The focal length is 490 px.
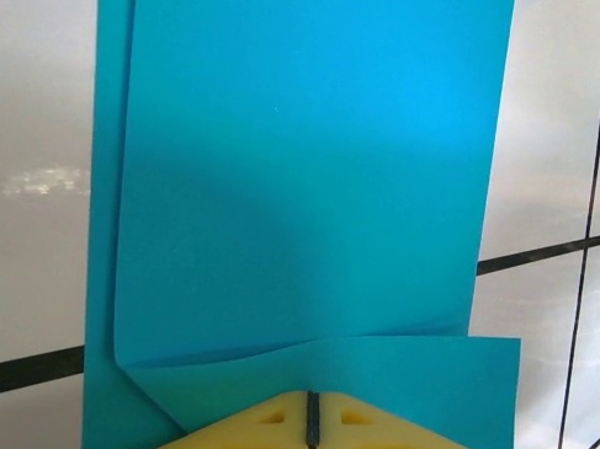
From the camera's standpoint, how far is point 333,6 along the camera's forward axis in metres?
0.088

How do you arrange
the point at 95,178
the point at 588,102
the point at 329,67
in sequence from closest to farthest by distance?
the point at 95,178
the point at 329,67
the point at 588,102

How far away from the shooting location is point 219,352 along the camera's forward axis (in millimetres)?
80

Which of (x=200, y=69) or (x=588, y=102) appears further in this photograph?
(x=588, y=102)

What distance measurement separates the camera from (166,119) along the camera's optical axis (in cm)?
7.0

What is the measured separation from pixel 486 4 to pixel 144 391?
0.372ft

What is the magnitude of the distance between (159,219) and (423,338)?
69 millimetres

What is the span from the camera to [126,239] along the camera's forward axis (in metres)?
0.068

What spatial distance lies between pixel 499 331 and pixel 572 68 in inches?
3.40

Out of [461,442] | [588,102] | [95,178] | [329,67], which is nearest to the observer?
[95,178]

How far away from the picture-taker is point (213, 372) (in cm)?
7.9

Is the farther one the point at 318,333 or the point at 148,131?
the point at 318,333

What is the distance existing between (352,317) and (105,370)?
0.050 metres

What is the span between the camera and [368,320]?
0.340 ft

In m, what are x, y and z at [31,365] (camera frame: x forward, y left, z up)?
(0.062, 0.035, -0.018)

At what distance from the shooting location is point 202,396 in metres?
0.078

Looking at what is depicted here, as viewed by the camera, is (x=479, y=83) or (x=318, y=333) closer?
(x=318, y=333)

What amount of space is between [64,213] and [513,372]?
0.362 ft

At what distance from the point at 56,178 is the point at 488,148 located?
104 mm

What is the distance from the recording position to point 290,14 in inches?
3.22

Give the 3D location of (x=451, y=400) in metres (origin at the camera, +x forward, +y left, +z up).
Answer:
(0.115, -0.036, -0.042)

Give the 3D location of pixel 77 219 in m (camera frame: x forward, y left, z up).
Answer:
(0.064, 0.029, 0.001)

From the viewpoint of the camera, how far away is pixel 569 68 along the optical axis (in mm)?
152
